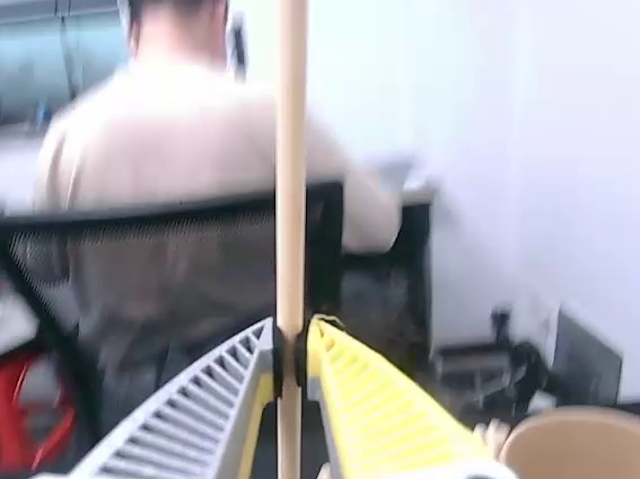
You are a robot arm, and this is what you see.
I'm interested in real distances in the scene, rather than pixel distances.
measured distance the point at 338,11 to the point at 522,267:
34.2 in
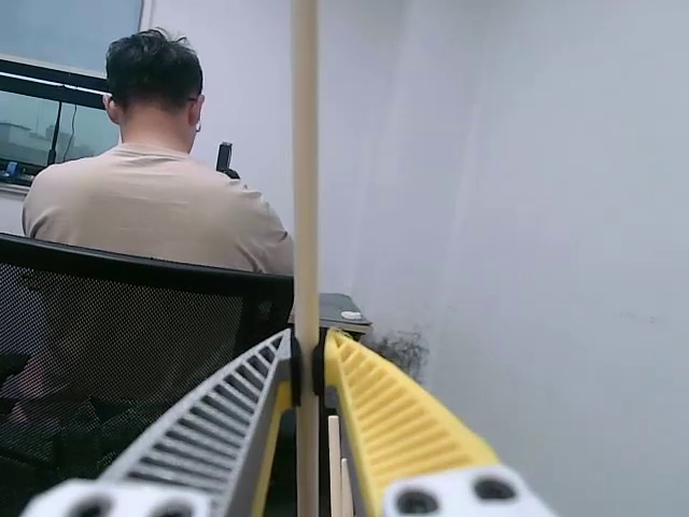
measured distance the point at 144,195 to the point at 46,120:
79.7 in
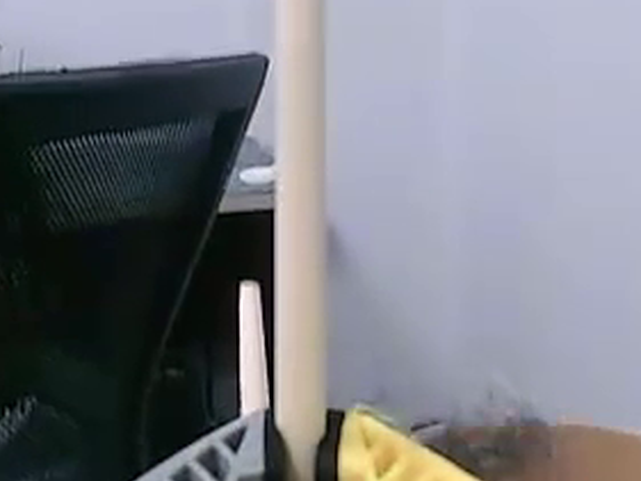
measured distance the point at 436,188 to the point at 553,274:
11.7 in
